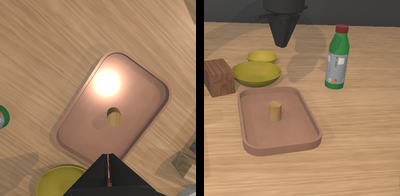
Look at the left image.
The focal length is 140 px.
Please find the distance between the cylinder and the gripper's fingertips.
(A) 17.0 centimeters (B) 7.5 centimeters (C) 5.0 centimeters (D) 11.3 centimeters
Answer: (D)
